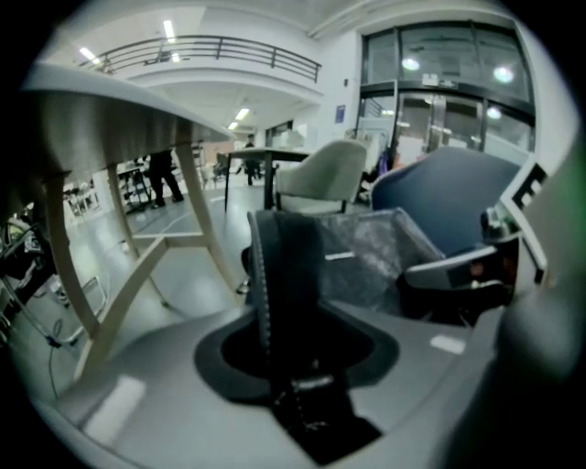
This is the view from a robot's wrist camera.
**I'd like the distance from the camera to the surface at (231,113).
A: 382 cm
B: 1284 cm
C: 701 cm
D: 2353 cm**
A

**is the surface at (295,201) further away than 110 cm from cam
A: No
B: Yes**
A

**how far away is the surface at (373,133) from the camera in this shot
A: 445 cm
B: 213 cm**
B

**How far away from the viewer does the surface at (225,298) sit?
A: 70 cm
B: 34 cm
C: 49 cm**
A

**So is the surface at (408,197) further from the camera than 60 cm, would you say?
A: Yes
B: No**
B

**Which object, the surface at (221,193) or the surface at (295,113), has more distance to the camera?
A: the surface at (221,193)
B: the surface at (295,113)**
B

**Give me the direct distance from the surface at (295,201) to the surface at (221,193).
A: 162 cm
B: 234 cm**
B

